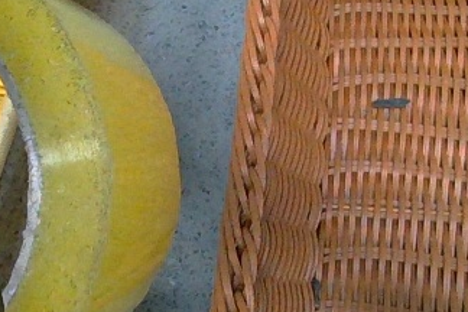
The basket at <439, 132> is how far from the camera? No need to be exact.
approximately 26 cm
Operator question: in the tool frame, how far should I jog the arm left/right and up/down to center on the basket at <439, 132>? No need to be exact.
right 11 cm / down 5 cm
